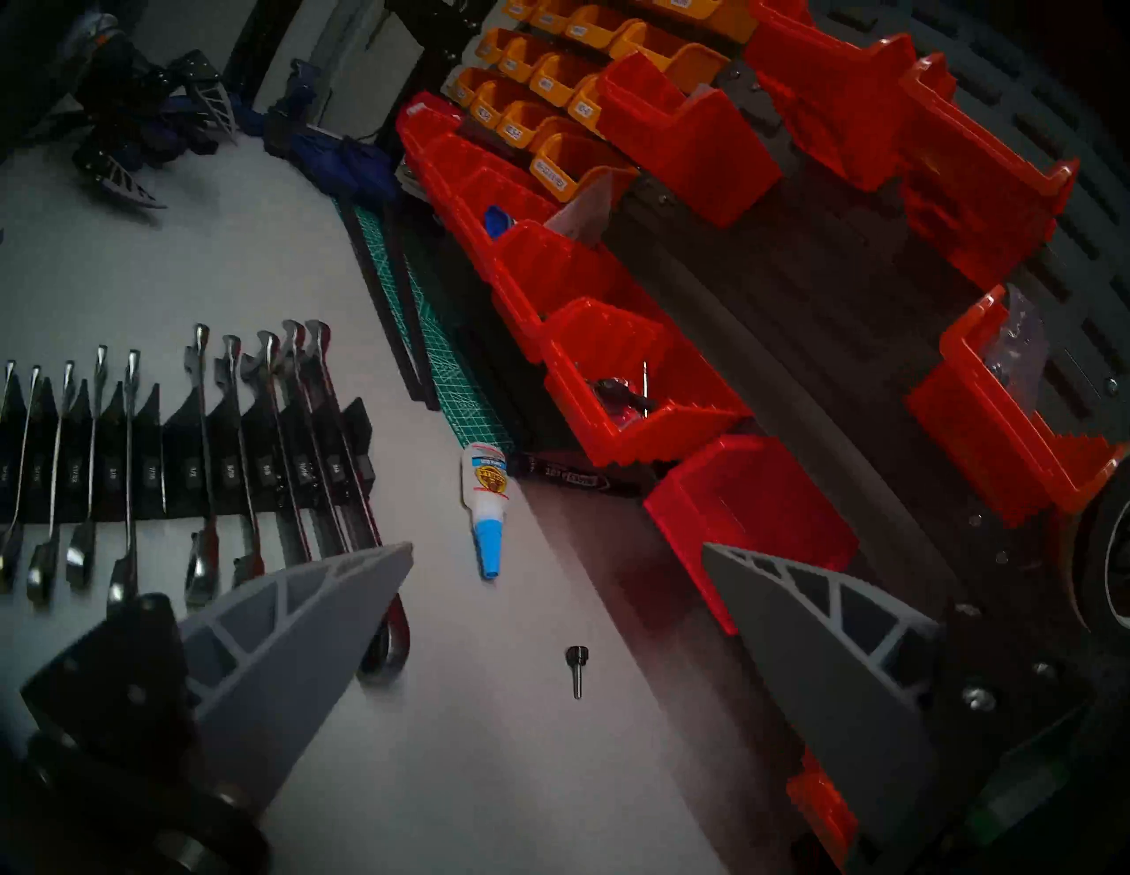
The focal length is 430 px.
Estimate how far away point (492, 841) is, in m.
0.174
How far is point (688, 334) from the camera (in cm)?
44.3
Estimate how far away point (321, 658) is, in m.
0.072
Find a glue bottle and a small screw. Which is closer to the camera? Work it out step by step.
Glue bottle: pixel (485, 507), depth ~ 29.9 cm
Small screw: pixel (576, 663), depth ~ 27.1 cm
Depths: 27.1 < 29.9
Closer to the camera: small screw
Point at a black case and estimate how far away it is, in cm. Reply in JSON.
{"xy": [152, 464], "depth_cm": 17.1}
